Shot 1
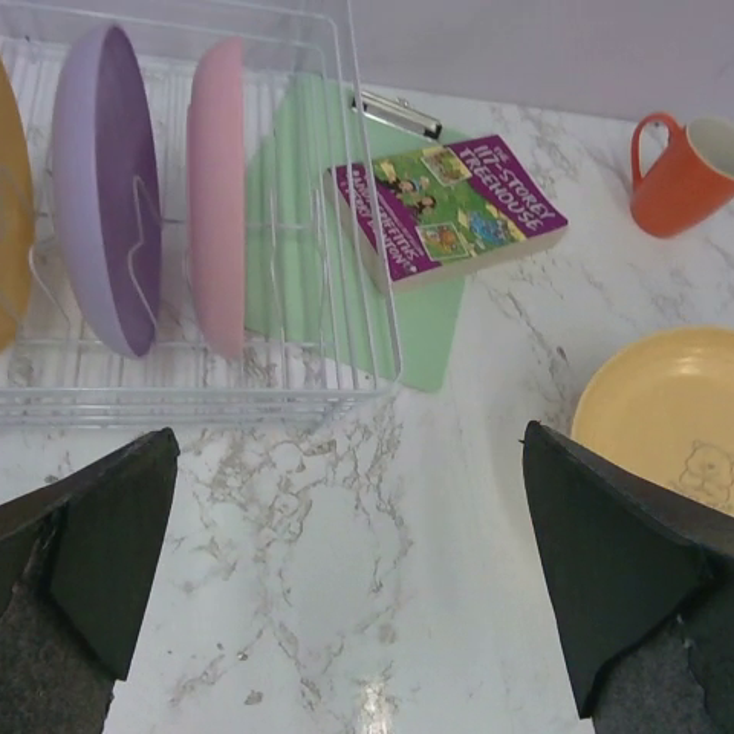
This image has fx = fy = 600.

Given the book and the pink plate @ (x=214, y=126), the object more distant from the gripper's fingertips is the book.
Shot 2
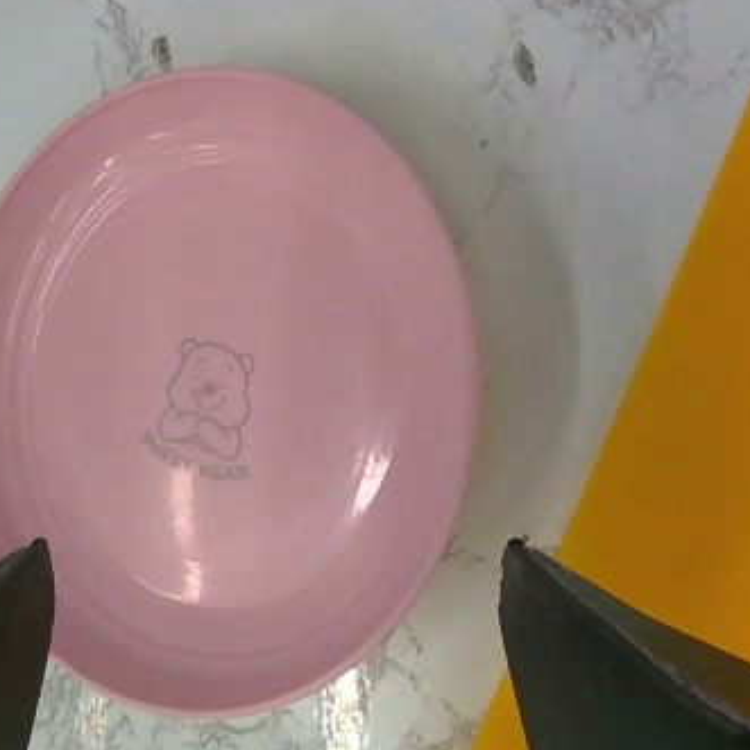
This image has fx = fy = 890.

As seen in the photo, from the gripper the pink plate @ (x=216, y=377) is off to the left.
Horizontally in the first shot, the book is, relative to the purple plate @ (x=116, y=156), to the right.
